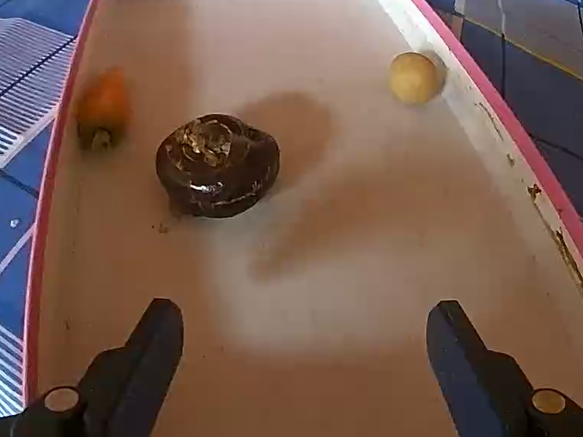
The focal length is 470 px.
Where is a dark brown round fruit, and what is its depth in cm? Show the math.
Position in the image: (218, 166)
Endpoints: (164, 190), (275, 140)
Apparent size = sqrt((275 - 164)^2 + (190 - 140)^2) = 122 px
True size: about 4.4 cm
Distance = focal length * true size / apparent size = 470 * 4.4 / 122 = 17.0 cm
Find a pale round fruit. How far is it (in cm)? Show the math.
Position in the image: (412, 77)
Endpoints: (417, 51), (417, 104)
Apparent size = 104 - 51 = 53 px
True size: about 2.7 cm
Distance = focal length * true size / apparent size = 470 * 2.7 / 53 = 23.9 cm
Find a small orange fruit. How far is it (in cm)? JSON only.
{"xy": [105, 108], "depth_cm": 17.5}
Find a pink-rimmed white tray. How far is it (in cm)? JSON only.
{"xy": [382, 211], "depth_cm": 18.3}
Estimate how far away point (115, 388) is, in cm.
7.4
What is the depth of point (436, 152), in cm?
20.9
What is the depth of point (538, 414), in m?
0.067
